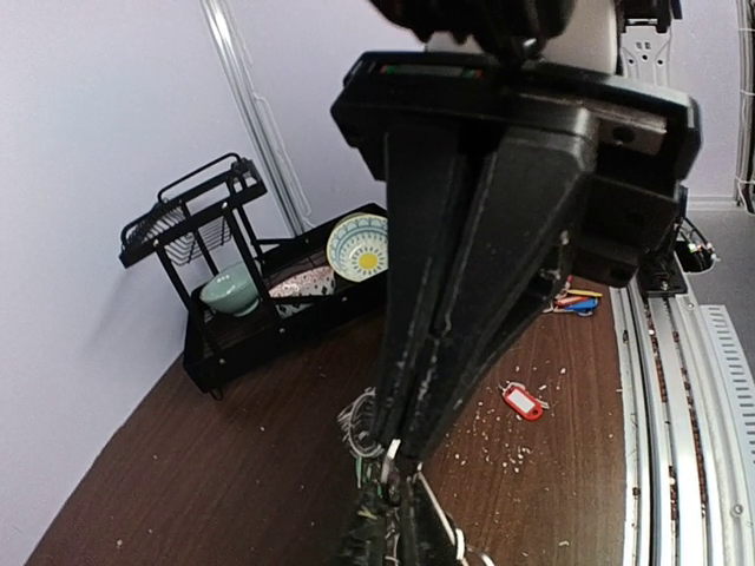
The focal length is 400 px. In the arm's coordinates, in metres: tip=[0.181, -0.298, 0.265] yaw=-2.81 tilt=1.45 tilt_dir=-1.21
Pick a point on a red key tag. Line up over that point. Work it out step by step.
Red key tag: pixel (517, 395)
Going straight down, the gripper lands at: (392, 497)
Offset right in the image ~ 0.070 m
Offset up in the image ~ 0.233 m
Image right, in the arm's axes = (cos(yaw), sin(yaw)) = (cos(-2.81), sin(-2.81)) = (-0.946, -0.326)
Image up, in the arm's axes = (-sin(yaw), cos(yaw)) = (0.326, -0.946)
Move = offset right * image right + offset up * image up = 0.070 * (-0.946, -0.326) + 0.233 * (0.326, -0.946) = (0.010, -0.243) m
Target = tip + move = (0.181, -0.298) + (0.010, -0.243) = (0.191, -0.541) m
Length of the move = sqrt(0.010**2 + (-0.243)**2) = 0.243 m
Lined up before the move (within 0.02 m)? 0.243 >= 0.02, so no
